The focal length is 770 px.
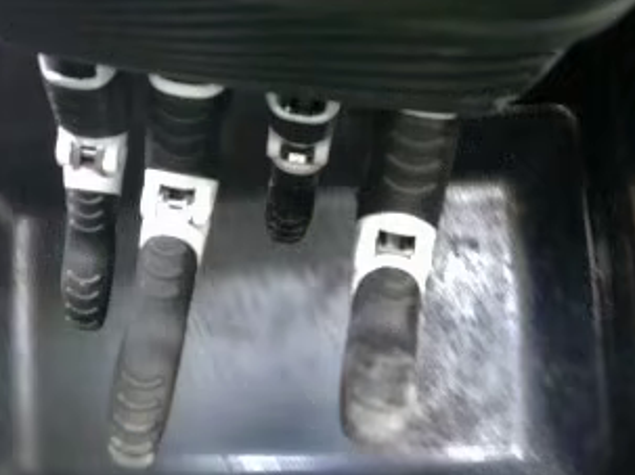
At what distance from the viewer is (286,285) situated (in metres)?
0.453

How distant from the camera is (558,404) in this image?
0.388m

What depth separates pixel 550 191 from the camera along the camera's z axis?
39.7 cm

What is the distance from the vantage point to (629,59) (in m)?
0.277

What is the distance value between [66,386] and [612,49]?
375mm

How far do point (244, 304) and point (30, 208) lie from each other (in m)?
0.162

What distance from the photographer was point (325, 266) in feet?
1.472

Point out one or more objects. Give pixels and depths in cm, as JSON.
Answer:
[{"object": "recessed panel", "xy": [49, 392], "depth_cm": 47.2}]

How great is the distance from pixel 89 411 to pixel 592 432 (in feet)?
0.985

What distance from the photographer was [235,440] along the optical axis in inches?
17.47

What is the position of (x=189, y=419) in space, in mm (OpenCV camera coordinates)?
(-76, 110, 451)

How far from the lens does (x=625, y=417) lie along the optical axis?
1.062 ft

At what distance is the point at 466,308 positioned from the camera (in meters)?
0.418

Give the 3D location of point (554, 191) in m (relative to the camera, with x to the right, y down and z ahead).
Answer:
(0.125, -0.024, 0.396)
